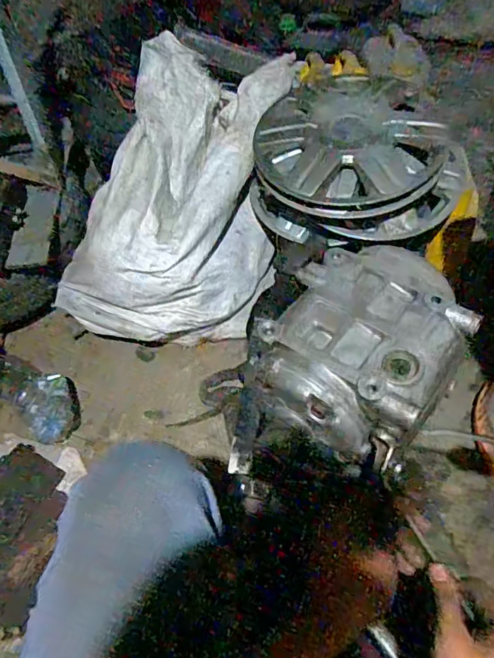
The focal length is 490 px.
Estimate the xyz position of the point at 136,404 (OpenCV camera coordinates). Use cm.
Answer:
(-25.7, 17.5, 114.4)

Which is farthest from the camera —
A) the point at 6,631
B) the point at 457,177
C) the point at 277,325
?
the point at 457,177

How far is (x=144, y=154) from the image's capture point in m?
0.968

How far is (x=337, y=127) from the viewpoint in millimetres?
898

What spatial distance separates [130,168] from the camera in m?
0.964

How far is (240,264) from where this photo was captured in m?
1.036

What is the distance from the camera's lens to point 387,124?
0.870m

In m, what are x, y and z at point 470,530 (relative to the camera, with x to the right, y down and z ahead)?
(0.388, 0.351, 0.857)

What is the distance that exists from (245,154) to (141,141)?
8.18 inches

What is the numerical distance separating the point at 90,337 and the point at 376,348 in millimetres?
858

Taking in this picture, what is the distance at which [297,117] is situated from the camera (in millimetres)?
940

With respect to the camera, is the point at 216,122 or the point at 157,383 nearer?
the point at 216,122

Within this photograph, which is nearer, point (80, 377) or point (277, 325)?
point (277, 325)

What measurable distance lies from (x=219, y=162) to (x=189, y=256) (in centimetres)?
19.0

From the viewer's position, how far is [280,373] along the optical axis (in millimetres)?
452

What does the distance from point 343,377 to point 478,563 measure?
59.5cm

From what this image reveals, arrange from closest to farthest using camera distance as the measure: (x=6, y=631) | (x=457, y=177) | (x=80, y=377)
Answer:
(x=6, y=631) < (x=457, y=177) < (x=80, y=377)

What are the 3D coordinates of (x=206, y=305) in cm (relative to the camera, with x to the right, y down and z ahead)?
(-8.4, -4.9, 101.4)

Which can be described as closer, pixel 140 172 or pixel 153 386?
pixel 140 172

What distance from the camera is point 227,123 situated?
0.991 meters

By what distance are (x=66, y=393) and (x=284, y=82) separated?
2.523 ft

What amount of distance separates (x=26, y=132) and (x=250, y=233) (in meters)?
0.502

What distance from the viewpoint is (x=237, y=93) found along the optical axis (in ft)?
3.299
